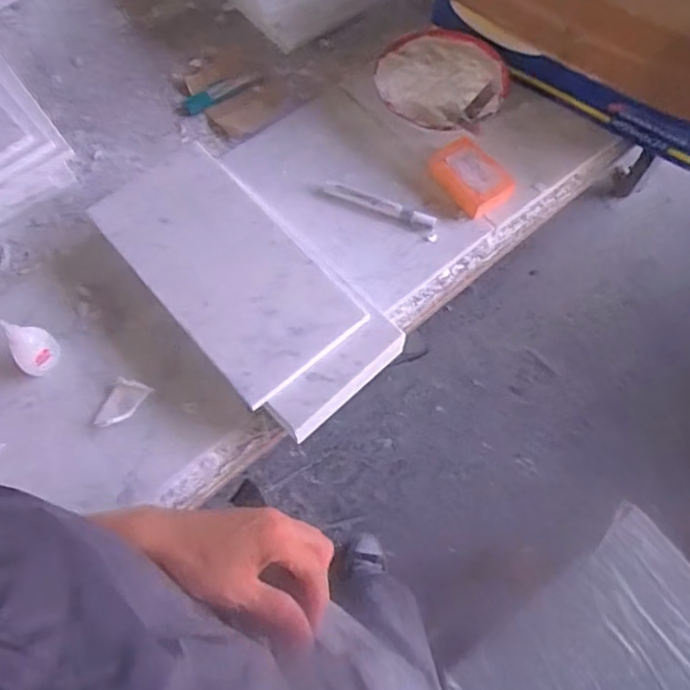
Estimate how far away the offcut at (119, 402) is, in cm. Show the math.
Edges: (133, 380), (103, 427)
Real span ≈ 5.9 cm
Apparent span = √((133 - 103)² + (427 - 380)²) = 56 px
Focal length ≈ 610 px
Depth = focal length · real span / apparent span = 610 · 5.9 / 56 = 64.3 cm
